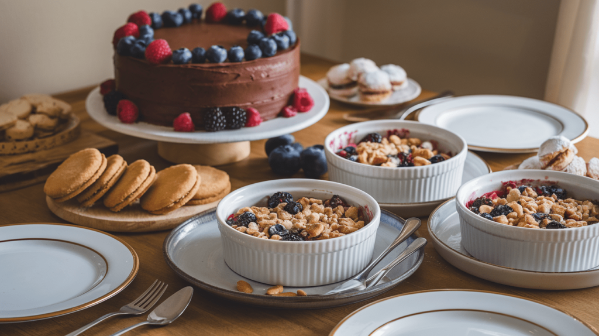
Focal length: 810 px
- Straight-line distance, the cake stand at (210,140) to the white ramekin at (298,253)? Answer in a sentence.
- A straight line from the cake stand at (210,140) to the white ramekin at (298,253) would be 0.242 m long.
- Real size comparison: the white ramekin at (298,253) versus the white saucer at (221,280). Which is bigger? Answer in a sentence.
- In the comparison of the white ramekin at (298,253) and the white saucer at (221,280), the larger is the white saucer.
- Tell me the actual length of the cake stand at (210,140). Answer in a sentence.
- The length of the cake stand at (210,140) is about 0.262 m.
